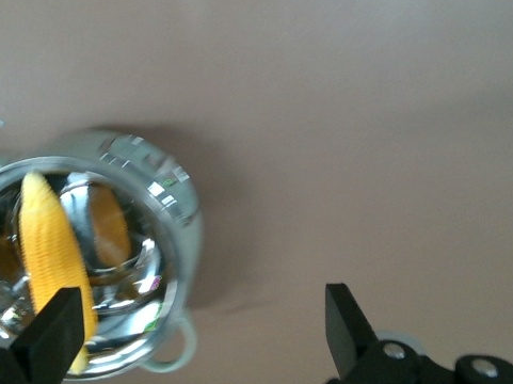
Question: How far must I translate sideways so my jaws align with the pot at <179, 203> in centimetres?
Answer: 4.0 cm left

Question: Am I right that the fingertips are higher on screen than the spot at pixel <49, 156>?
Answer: no

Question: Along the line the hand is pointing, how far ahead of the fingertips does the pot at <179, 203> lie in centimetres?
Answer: 25.1 cm

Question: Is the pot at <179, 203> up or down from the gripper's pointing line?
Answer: down

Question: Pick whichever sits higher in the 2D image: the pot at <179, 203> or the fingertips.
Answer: the pot at <179, 203>

